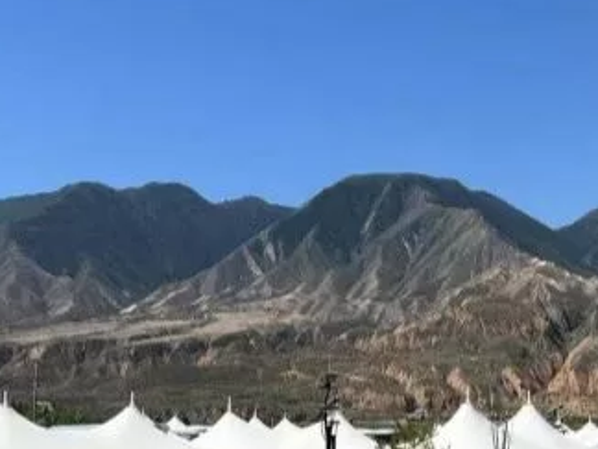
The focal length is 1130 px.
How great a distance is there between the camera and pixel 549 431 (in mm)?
30714

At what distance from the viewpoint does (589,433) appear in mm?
35221

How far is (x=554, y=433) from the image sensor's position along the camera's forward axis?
30.7 meters

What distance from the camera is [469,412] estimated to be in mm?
30490

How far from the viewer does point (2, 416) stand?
28747 millimetres
